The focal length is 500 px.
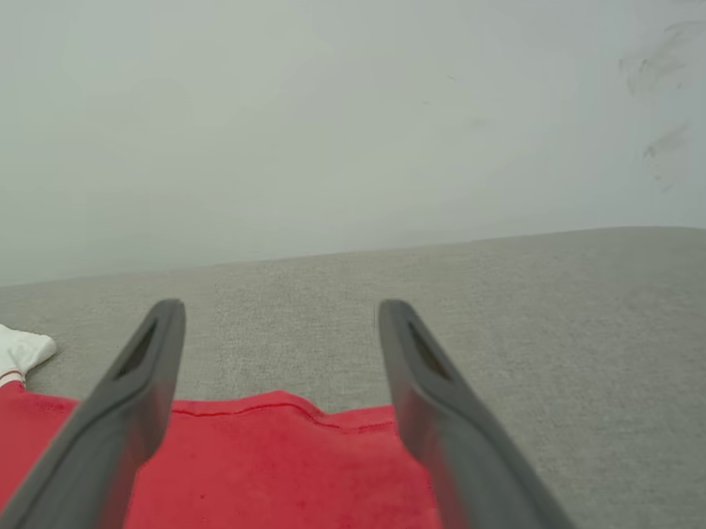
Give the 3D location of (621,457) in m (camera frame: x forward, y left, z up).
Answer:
(0.233, -0.119, -0.087)

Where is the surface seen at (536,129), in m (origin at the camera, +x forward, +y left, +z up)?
(0.576, -0.196, 0.146)

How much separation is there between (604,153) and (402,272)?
328mm

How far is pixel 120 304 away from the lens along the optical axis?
393 millimetres

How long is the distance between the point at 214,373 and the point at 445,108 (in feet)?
1.311

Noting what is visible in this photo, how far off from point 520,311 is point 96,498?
312 millimetres

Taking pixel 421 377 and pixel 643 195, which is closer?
pixel 421 377

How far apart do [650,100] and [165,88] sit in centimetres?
51.9

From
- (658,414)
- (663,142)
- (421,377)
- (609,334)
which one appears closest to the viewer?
(421,377)

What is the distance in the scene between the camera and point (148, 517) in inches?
8.01

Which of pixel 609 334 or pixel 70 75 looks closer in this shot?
pixel 609 334

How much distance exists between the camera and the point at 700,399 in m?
0.263

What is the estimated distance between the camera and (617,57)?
21.60 inches

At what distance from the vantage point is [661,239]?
0.435 meters

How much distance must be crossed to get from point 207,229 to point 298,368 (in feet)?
1.191

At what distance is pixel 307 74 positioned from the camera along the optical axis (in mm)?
535

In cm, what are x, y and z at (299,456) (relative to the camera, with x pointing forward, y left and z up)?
(23.1, 2.6, -9.2)

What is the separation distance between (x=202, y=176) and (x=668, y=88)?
0.512 meters

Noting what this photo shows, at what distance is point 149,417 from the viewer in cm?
7.7

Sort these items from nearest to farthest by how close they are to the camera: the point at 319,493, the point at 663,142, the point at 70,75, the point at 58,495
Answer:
the point at 58,495, the point at 319,493, the point at 70,75, the point at 663,142

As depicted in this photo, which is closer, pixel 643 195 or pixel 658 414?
pixel 658 414

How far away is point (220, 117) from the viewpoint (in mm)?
548

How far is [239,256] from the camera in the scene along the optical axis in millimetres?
626
